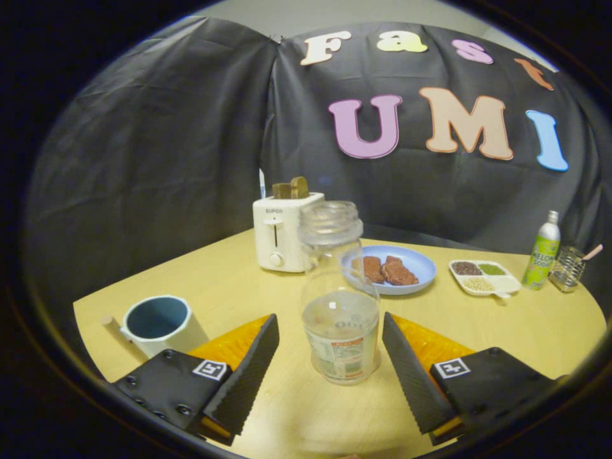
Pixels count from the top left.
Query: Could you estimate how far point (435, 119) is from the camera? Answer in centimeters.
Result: Estimated at 55.6 centimeters.
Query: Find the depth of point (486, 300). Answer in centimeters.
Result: Maybe 24.7 centimeters.
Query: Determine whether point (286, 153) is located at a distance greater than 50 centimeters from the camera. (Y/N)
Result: Y.
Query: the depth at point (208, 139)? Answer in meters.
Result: It's roughly 0.763 meters from the lens.
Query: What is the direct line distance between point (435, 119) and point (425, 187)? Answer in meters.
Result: Around 0.315 meters.
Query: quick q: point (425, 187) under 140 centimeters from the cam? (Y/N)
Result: Y.
